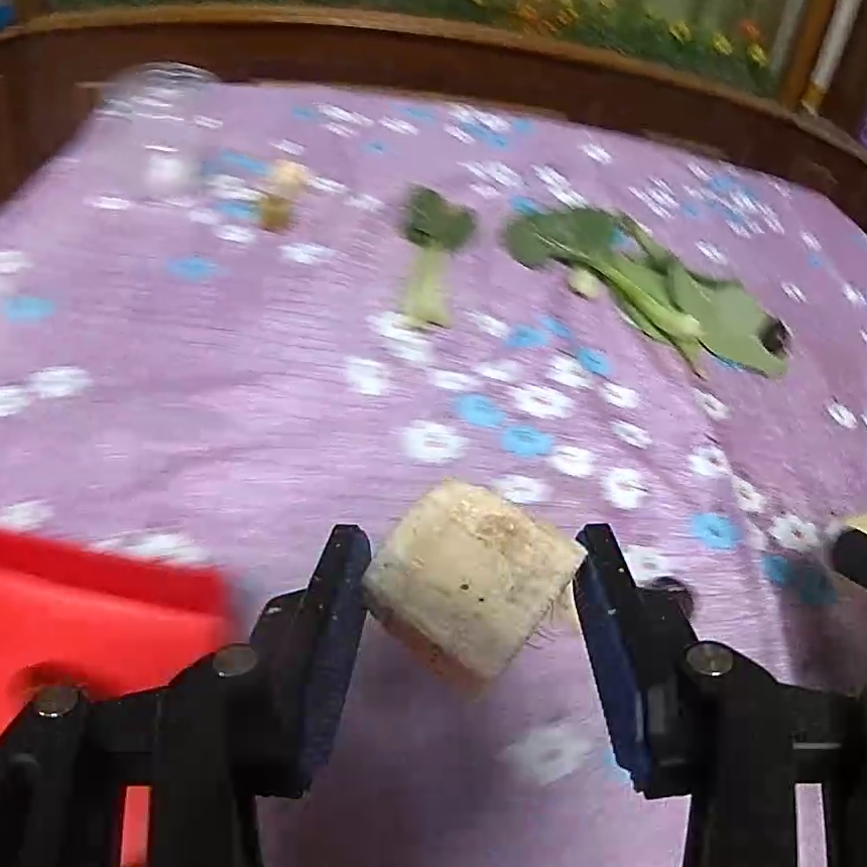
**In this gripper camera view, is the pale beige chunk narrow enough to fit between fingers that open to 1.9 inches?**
Yep.

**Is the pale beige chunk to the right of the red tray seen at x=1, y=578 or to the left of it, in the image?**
right

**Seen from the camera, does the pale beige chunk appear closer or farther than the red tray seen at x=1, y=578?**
closer

